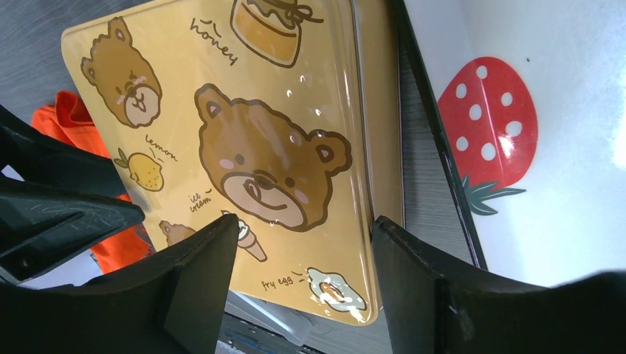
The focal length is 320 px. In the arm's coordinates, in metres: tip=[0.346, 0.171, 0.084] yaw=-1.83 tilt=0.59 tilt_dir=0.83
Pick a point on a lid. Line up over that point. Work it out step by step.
Lid: pixel (222, 91)
Spot straight below the gripper: (308, 212)
Error right in the image ≈ -0.045 m
Error up in the image ≈ 0.051 m
Image right, in the arm's axes = (cos(yaw), sin(yaw)) = (cos(-1.83), sin(-1.83)) = (-0.256, -0.967)
Image up, in the arm's axes = (-sin(yaw), cos(yaw)) = (0.967, -0.256)
Move = error right · image right + error up · image up = -0.045 · (-0.256, -0.967) + 0.051 · (0.967, -0.256) = (0.061, 0.030) m
Goal = tip + move = (0.346, 0.171) + (0.061, 0.030) = (0.407, 0.201) m
Distance to move = √(0.061² + 0.030²) = 0.068 m
Lined up before the move (within 0.02 m)? 0.068 ≥ 0.02, so no
